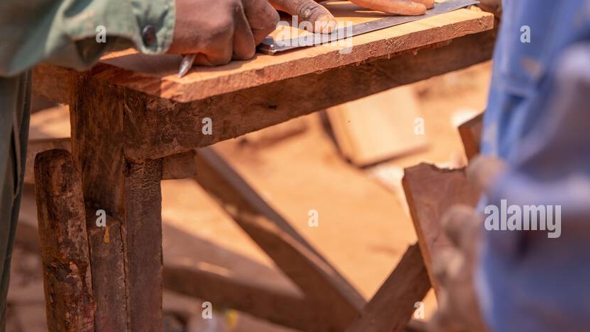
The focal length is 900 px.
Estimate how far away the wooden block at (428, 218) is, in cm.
197.6
